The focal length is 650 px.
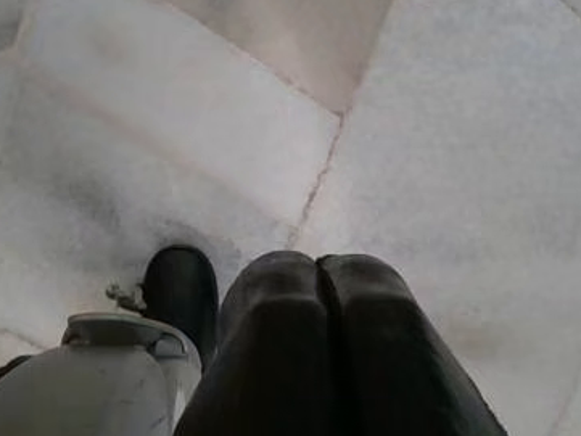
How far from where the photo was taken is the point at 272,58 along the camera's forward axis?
0.622 metres

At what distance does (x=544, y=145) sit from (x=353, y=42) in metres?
0.217

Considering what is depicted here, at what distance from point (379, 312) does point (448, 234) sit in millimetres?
595

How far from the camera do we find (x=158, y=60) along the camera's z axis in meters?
0.613

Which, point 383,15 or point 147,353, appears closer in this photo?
point 147,353

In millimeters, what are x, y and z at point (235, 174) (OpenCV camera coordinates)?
(-53, -41, 624)

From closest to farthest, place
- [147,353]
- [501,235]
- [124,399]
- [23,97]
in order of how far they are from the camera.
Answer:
[124,399]
[147,353]
[23,97]
[501,235]

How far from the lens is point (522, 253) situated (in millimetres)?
659

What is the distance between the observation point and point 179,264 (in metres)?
0.599

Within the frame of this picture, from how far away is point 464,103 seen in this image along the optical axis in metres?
0.643

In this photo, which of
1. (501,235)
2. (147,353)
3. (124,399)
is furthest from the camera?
(501,235)

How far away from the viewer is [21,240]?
60.8 centimetres

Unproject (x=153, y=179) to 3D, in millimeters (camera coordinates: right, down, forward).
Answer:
(-130, -36, 617)

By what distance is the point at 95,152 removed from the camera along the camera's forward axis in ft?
2.004

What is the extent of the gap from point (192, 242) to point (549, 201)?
357mm

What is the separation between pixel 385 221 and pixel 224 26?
0.241 m

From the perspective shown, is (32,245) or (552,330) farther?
(552,330)

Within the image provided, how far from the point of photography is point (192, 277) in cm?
59.7

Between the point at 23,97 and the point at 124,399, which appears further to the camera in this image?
the point at 23,97

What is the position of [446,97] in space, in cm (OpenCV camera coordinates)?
(15.1, -11.7, 64.1)

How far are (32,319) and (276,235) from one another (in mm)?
245

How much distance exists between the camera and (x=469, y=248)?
25.70 inches

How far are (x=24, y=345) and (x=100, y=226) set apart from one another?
0.135m
